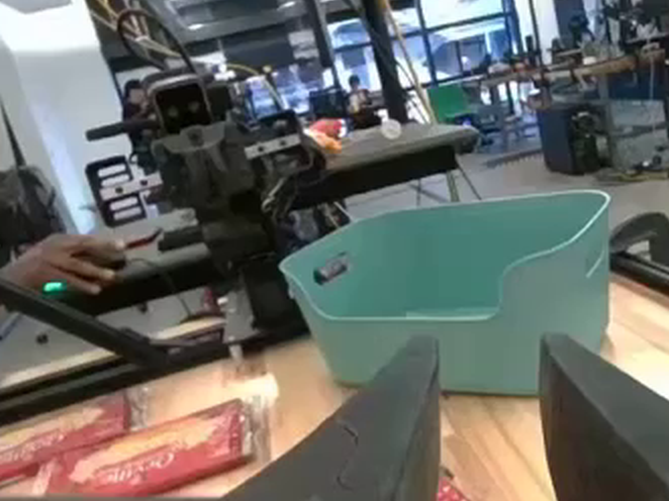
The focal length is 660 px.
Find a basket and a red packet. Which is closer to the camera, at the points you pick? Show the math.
Basket: at (482, 273), depth ≈ 67.2 cm
Red packet: at (199, 445), depth ≈ 51.6 cm
Depths: 51.6 < 67.2
Answer: red packet
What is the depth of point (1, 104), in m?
4.821
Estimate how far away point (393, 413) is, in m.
0.075
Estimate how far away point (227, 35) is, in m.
4.897
